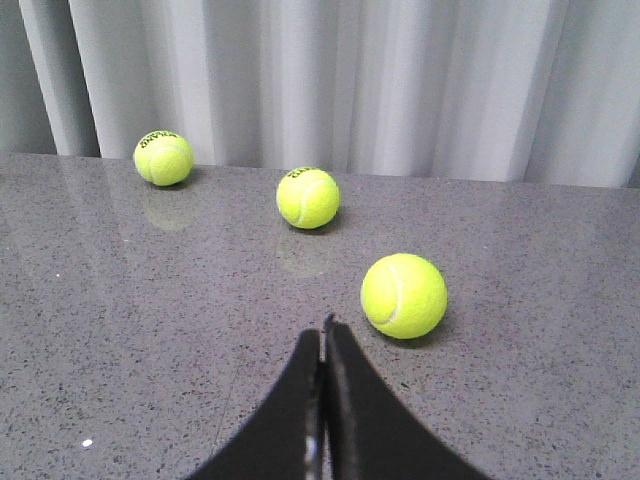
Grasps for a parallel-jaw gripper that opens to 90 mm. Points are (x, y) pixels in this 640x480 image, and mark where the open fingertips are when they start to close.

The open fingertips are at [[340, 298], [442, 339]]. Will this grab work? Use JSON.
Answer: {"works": false, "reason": "slips"}

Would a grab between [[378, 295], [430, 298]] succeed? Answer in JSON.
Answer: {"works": false, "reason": "too_narrow"}

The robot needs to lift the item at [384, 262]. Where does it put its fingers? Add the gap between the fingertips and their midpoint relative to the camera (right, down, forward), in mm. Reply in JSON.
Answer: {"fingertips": [[351, 296], [457, 297]], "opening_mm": 85, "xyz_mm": [70, 54, 393]}

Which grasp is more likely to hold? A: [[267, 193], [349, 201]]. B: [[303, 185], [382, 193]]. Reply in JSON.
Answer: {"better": "A", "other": "slips"}

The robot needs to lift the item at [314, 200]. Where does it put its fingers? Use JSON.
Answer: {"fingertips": [[266, 200], [348, 203]]}

